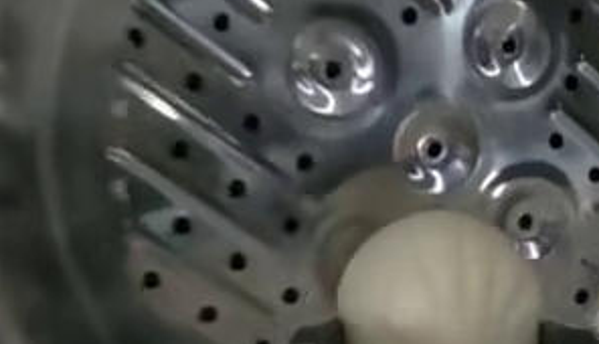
Which one is closer to the lens, the spot at pixel (15, 227) or the spot at pixel (458, 13), in this image?
1. the spot at pixel (458, 13) 2. the spot at pixel (15, 227)
=> 2
Calculate the distance from the spot at pixel (290, 106) to the spot at pixel (367, 29).
1. 6.8 cm 2. 4.0 cm 3. 2.4 cm 4. 11.5 cm
=> 2
depth of the perforated tray at (423, 90)
1. 14.3 cm 2. 81.2 cm 3. 45.5 cm 4. 25.5 cm
=> 4
